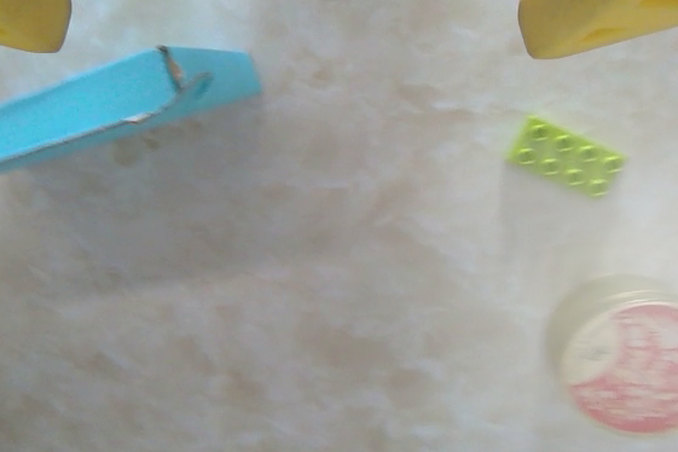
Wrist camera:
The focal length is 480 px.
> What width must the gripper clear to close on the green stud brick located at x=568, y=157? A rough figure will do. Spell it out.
three centimetres
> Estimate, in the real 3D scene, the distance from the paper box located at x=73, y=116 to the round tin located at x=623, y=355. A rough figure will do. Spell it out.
thirty-four centimetres
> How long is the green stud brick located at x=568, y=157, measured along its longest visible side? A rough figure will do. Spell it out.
six centimetres
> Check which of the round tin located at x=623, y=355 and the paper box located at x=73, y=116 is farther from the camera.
the round tin
